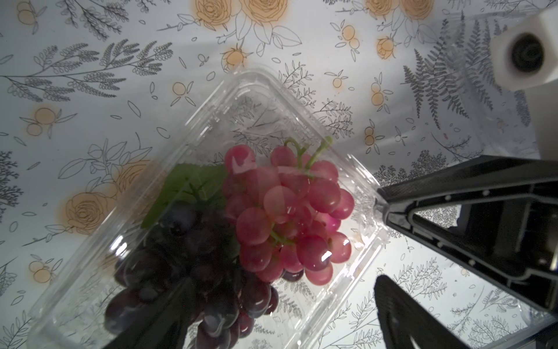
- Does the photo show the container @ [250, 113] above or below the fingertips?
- Above.
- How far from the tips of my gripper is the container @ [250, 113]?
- 12.1 centimeters.
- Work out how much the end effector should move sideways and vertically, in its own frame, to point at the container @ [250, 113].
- Left by 2.6 centimeters, then up by 5.6 centimeters.
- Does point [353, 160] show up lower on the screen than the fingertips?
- No.
